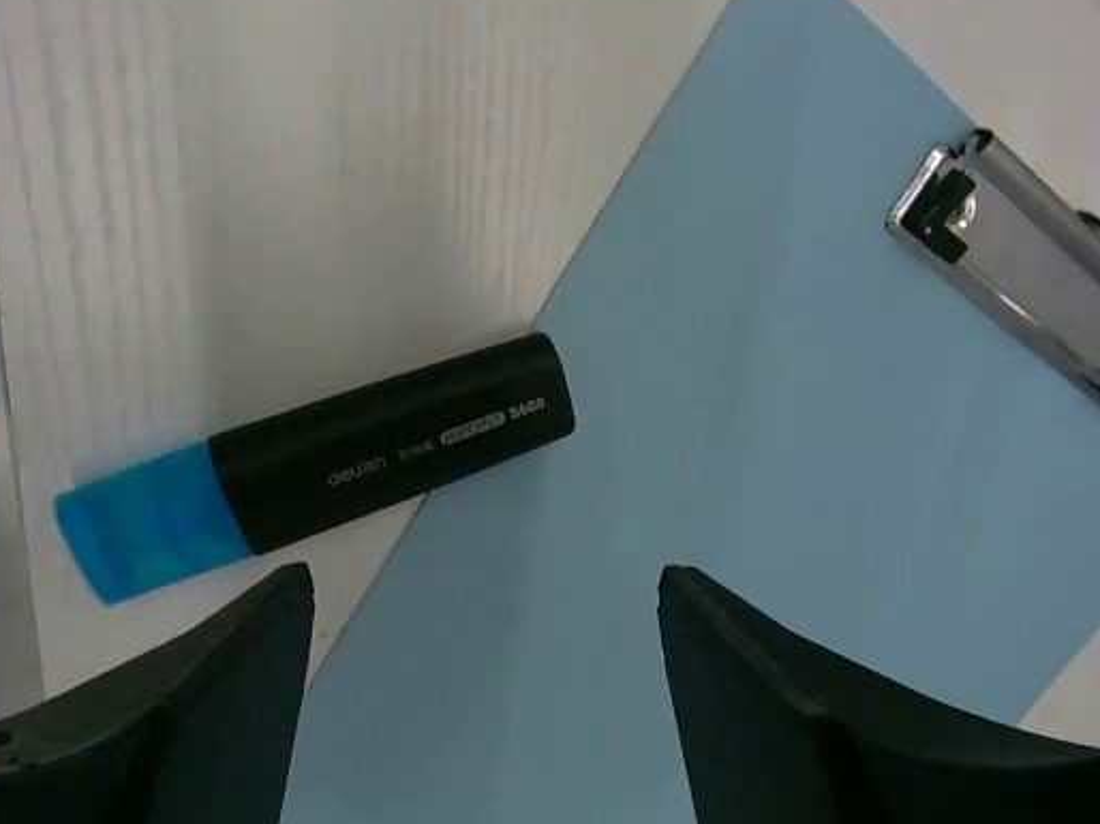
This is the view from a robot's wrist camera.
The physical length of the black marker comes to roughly 4.1 inches.
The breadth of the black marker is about 1.0 inches.
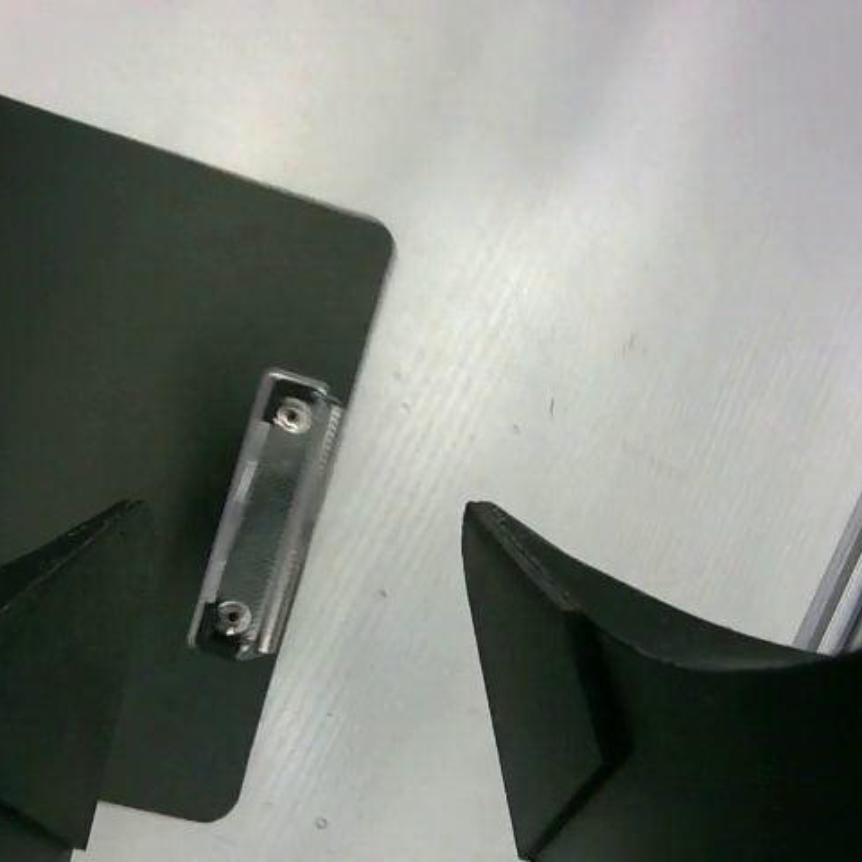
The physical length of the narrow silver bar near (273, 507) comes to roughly 4.0 inches.
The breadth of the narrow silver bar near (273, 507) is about 1.3 inches.
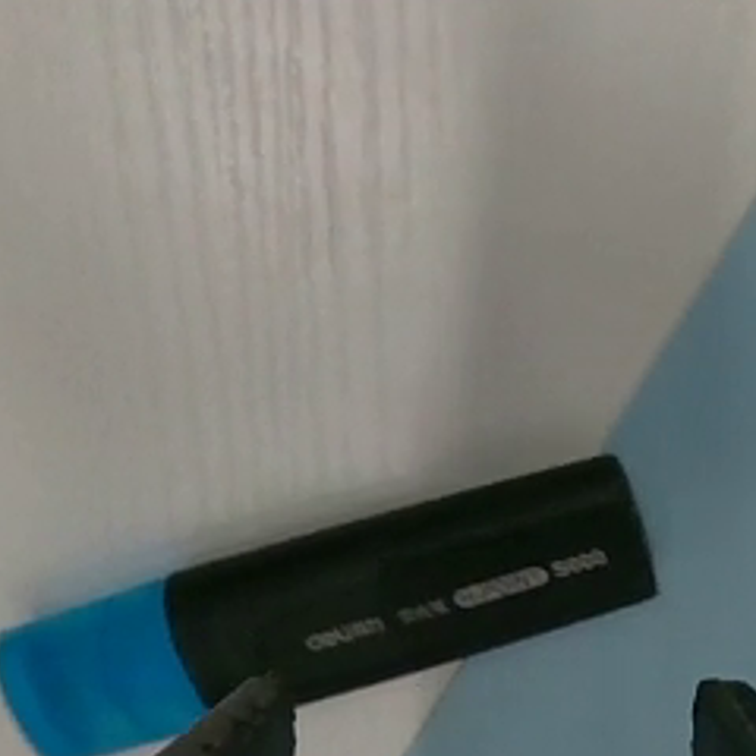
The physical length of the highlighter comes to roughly 4.1 inches.
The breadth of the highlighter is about 1.0 inches.
